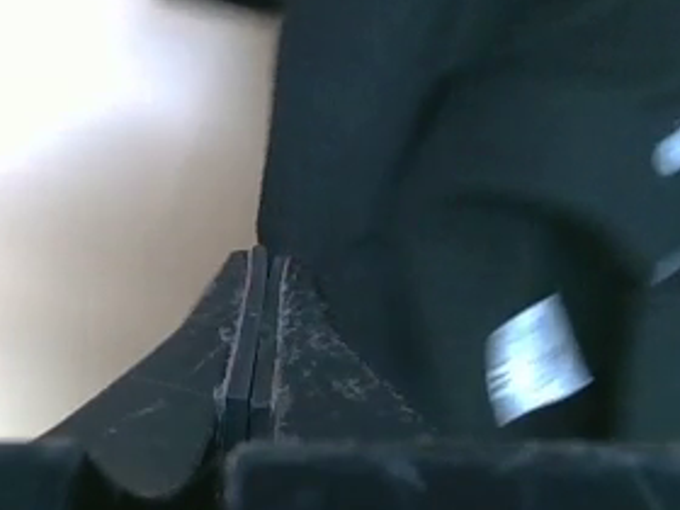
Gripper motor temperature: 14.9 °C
Range to the pale label at (540, 358)? Give it in centimeters. 29.6
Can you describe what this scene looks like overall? A dark fabric item with soft folds and a few small pale patches fills much of the view, lying on a light beige surface. The scuffed black jaws of the gripper reach in from the bottom, and a bright glare shows in the upper left.
please estimate depth for the spot at (540, 134)
Give it in centimeters. 28.9
Is the separation between the spot at (503, 129) and the camera under 13 centimeters? (yes/no) no
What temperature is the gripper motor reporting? 14.9 °C
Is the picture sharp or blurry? Fairly blurry
Which is nearer to us in this shot, the spot at (108, 499) or the spot at (363, 125)? spot at (108, 499)
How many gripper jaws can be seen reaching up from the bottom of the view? Two
